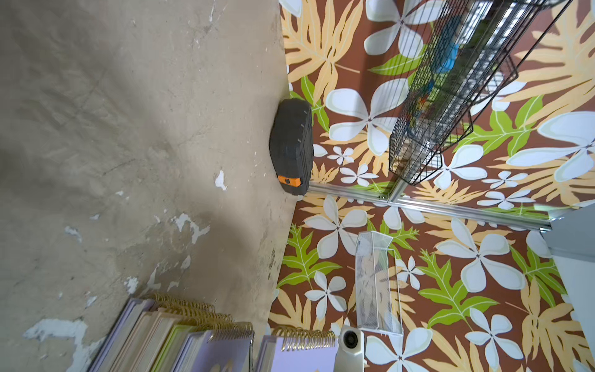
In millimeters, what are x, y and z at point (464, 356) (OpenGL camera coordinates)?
(490, -466, -605)

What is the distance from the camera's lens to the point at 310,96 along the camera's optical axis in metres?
0.573

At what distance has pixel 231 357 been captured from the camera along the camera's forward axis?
0.211 m

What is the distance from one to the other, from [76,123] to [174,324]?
142 mm

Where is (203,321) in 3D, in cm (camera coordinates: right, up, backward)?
(-8.0, -10.9, -17.8)

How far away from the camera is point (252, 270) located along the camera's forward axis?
44.2cm

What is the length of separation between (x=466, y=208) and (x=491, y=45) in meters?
0.626

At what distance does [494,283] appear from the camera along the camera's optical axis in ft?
2.249

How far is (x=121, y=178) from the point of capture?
0.145m

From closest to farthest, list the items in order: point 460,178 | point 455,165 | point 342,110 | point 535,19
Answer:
point 535,19 < point 342,110 < point 455,165 < point 460,178

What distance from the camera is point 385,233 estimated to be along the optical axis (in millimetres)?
817

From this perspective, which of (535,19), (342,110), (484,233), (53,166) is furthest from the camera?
(484,233)

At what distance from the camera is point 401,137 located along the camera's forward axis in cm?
44.2

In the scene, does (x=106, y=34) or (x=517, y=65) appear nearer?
(x=106, y=34)

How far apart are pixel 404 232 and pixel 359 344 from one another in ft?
1.922

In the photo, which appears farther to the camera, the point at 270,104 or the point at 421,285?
the point at 421,285

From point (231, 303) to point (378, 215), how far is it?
67.3 cm

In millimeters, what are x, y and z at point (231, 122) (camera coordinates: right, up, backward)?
(-87, 78, -275)

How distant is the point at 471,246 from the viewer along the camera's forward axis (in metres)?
0.752

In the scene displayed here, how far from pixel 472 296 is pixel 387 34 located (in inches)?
30.63

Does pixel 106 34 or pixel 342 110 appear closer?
pixel 106 34

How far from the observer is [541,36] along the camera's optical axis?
336 millimetres

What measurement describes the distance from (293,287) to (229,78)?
68.8 centimetres
